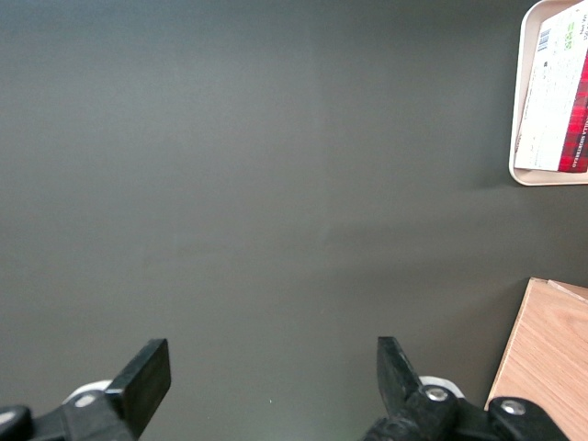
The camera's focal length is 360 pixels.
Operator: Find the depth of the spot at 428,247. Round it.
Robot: 23 in
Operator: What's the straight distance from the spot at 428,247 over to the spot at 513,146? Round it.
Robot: 8 in
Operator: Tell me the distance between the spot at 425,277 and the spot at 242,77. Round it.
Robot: 17 in
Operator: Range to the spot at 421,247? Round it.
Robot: 23 in
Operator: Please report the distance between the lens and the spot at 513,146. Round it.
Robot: 21 in
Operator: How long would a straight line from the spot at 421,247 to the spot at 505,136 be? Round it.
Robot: 8 in
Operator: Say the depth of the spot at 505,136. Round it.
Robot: 21 in
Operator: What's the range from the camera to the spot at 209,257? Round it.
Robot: 23 in
